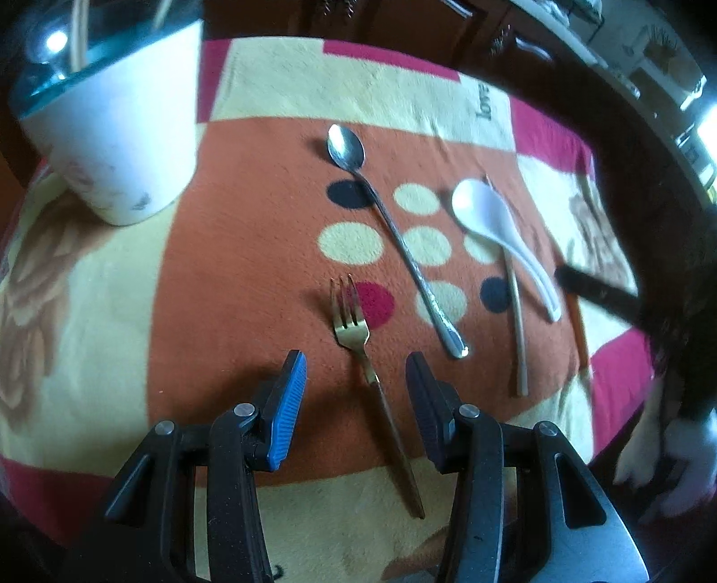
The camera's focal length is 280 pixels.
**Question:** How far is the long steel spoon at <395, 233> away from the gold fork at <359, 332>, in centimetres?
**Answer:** 7.2 cm

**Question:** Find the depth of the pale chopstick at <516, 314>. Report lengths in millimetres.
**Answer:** 180 mm

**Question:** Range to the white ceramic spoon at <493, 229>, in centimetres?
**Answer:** 20.2 cm

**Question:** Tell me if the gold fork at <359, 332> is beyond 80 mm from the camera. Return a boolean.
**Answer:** true

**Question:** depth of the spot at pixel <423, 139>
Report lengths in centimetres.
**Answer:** 23.4 cm

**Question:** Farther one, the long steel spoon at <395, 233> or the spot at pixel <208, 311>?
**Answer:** the long steel spoon at <395, 233>

